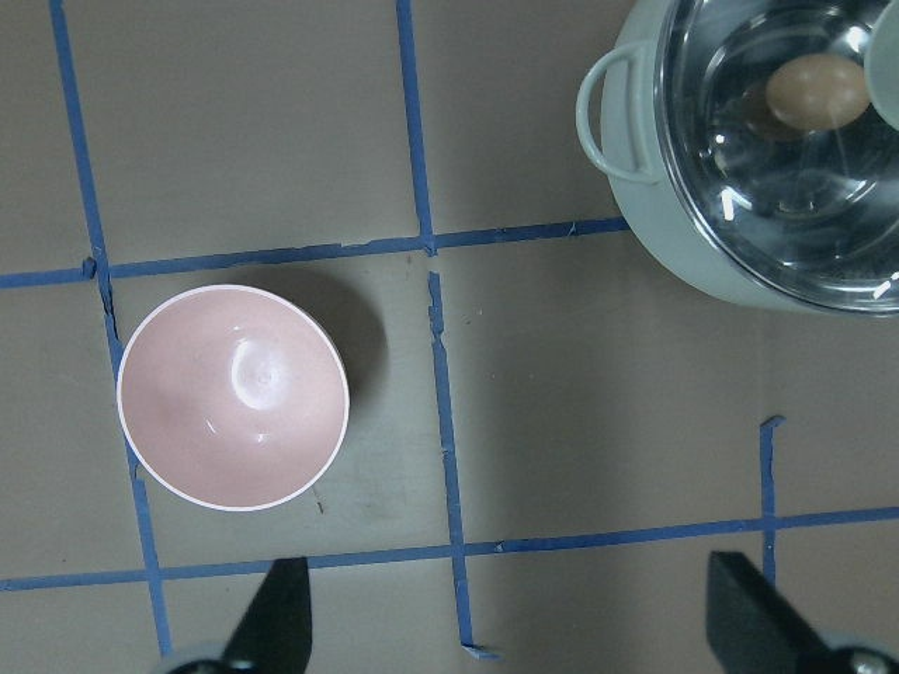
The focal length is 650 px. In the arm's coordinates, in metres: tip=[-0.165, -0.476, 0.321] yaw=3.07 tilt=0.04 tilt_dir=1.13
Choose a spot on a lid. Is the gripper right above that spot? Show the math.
Lid: at (781, 160)
Spot straight below the gripper: (476, 354)
Error right in the image ~ 0.191 m
Error up in the image ~ 0.130 m
Image right, in the arm's axes = (cos(yaw), sin(yaw)) = (cos(3.07), sin(3.07)) = (-0.997, 0.072)
Image up, in the arm's axes = (-sin(yaw), cos(yaw)) = (-0.072, -0.997)
Move = error right * image right + error up * image up = 0.191 * (-0.997, 0.072) + 0.130 * (-0.072, -0.997) = (-0.200, -0.116) m
New position = tip + move = (-0.165, -0.476) + (-0.200, -0.116) = (-0.365, -0.592) m
Distance to move = sqrt((-0.200)**2 + (-0.116)**2) = 0.231 m
Lined up (within 0.02 m)? 0.231 >= 0.02, so no
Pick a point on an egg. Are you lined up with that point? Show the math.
Egg: at (816, 91)
Spot straight below the gripper: (476, 354)
Error right in the image ~ 0.193 m
Error up in the image ~ 0.163 m
Image right, in the arm's axes = (cos(yaw), sin(yaw)) = (cos(3.07), sin(3.07)) = (-0.997, 0.072)
Image up, in the arm's axes = (-sin(yaw), cos(yaw)) = (-0.072, -0.997)
Move = error right * image right + error up * image up = 0.193 * (-0.997, 0.072) + 0.163 * (-0.072, -0.997) = (-0.204, -0.149) m
New position = tip + move = (-0.165, -0.476) + (-0.204, -0.149) = (-0.369, -0.625) m
Distance to move = sqrt((-0.204)**2 + (-0.149)**2) = 0.253 m
Lined up (within 0.02 m)? 0.253 >= 0.02, so no
